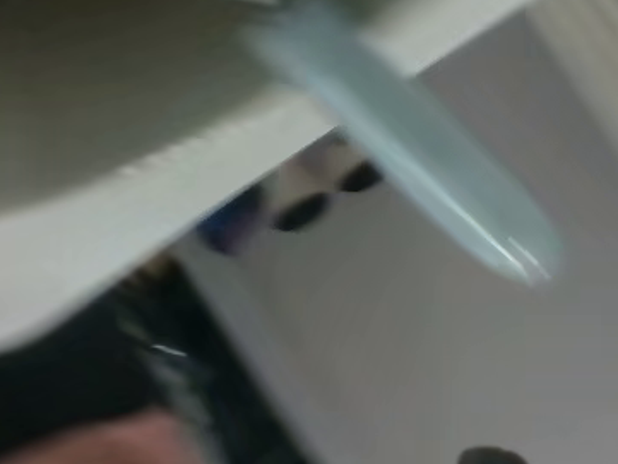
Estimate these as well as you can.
Depth estimate for the spot at pixel x=430, y=237, please. Give it in metres. Use a full sentence.
Answer: In camera coordinates, the spot at pixel x=430, y=237 has a depth of 1.37m.
Who's closer to the camera, the spot at pixel x=173, y=204 or the spot at pixel x=488, y=307? Use a full sentence.
Answer: Out of the spot at pixel x=173, y=204 and the spot at pixel x=488, y=307, closest to the camera is the spot at pixel x=173, y=204.
does the spot at pixel x=504, y=144 sit closer to the lens than the spot at pixel x=127, y=243 does
Answer: no
please estimate depth for the spot at pixel x=317, y=351
Give it in metres. Use a full sentence.
Answer: The z-distance from the camera to the spot at pixel x=317, y=351 is 1.40m.
Give the depth of the spot at pixel x=338, y=233 relative to the camera. Give it in metres. Use a full sentence.
Answer: In camera coordinates, the spot at pixel x=338, y=233 has a depth of 1.39m.
